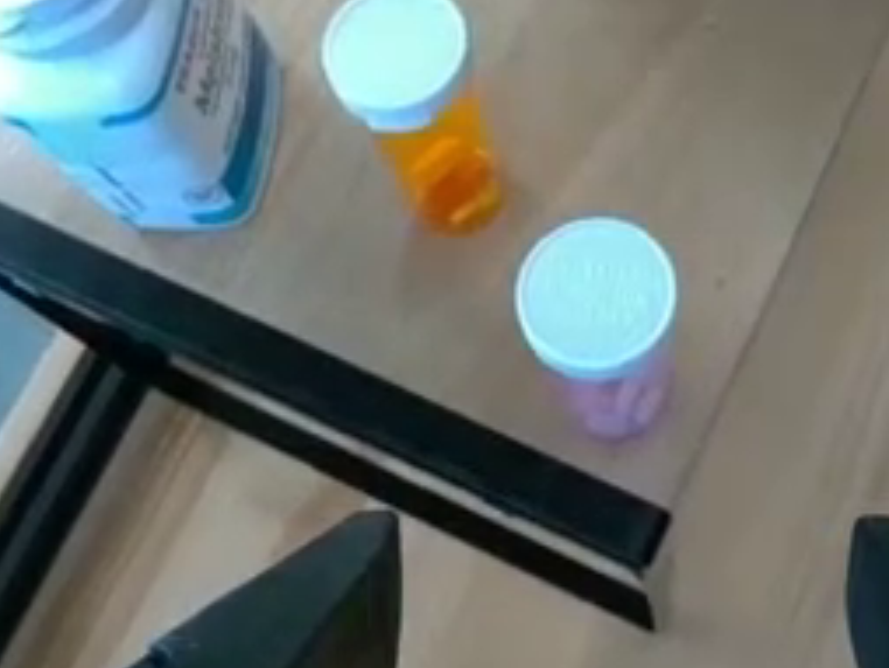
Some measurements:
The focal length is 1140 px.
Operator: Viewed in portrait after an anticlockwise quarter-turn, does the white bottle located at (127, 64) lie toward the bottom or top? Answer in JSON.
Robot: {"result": "bottom"}
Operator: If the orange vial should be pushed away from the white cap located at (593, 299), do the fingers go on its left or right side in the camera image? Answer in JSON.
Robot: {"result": "right"}
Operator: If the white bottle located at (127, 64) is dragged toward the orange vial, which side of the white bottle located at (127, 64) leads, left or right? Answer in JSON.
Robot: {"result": "right"}
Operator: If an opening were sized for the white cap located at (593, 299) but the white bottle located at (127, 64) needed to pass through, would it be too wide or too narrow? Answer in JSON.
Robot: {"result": "too narrow"}
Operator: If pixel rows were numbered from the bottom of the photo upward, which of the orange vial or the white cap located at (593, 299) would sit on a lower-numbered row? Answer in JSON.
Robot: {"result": "the white cap"}
